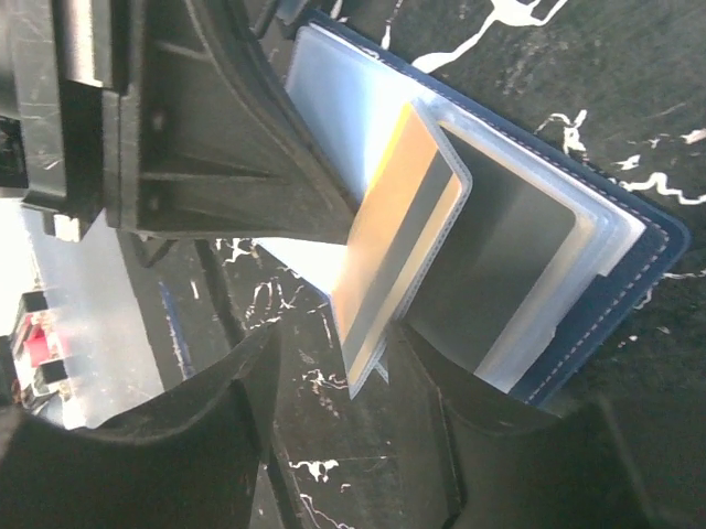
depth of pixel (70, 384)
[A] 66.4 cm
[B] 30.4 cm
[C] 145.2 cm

A

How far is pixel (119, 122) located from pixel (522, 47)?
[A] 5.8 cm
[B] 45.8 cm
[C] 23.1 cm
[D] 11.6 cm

D

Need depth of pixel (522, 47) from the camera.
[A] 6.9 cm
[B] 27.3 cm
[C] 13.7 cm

C

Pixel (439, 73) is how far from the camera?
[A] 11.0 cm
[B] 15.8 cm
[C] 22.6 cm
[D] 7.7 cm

B

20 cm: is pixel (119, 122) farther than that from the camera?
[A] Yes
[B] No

B

